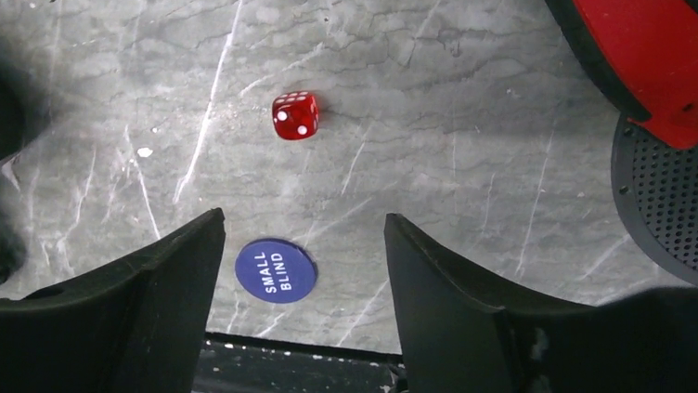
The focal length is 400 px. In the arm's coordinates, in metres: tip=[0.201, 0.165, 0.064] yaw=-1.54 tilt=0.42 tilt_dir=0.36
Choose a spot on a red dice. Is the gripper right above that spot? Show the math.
Red dice: pixel (295, 110)
Where the gripper would land: (323, 153)
Offset right in the picture ≈ -0.010 m
Offset up in the picture ≈ 0.027 m
Picture right, in the arm's axes = (cos(yaw), sin(yaw)) = (cos(-1.54), sin(-1.54)) = (0.031, -1.000)
Picture up, in the arm's axes = (-sin(yaw), cos(yaw)) = (1.000, 0.031)
Move = offset right · picture right + offset up · picture up = -0.010 · (0.031, -1.000) + 0.027 · (1.000, 0.031) = (0.027, 0.011) m
Goal = tip + move = (0.201, 0.165) + (0.027, 0.011) = (0.228, 0.176) m
Distance to move = √(0.027² + 0.011²) = 0.029 m
Lined up (within 0.02 m)? 0.029 ≥ 0.02, so no
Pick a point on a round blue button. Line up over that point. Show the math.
Round blue button: pixel (274, 265)
Where the gripper would land: (323, 153)
Offset right in the picture ≈ -0.029 m
Offset up in the picture ≈ -0.072 m
Picture right, in the arm's axes = (cos(yaw), sin(yaw)) = (cos(-1.54), sin(-1.54)) = (0.031, -1.000)
Picture up, in the arm's axes = (-sin(yaw), cos(yaw)) = (1.000, 0.031)
Move = offset right · picture right + offset up · picture up = -0.029 · (0.031, -1.000) + (-0.072) · (1.000, 0.031) = (-0.073, 0.027) m
Goal = tip + move = (0.201, 0.165) + (-0.073, 0.027) = (0.128, 0.192) m
Distance to move = √((-0.073)² + 0.027²) = 0.078 m
Already lined up (within 0.02 m)? 0.078 ≥ 0.02, so no
